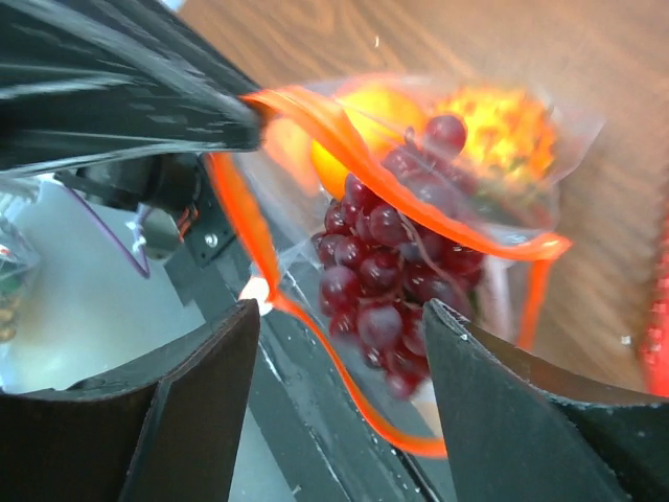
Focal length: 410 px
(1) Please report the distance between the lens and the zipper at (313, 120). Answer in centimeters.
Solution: approximately 11.8 centimeters
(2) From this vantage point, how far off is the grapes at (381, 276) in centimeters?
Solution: approximately 19.0 centimeters
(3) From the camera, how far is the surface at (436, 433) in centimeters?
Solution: approximately 34.1 centimeters
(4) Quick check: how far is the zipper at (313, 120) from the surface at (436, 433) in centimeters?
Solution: approximately 30.3 centimeters
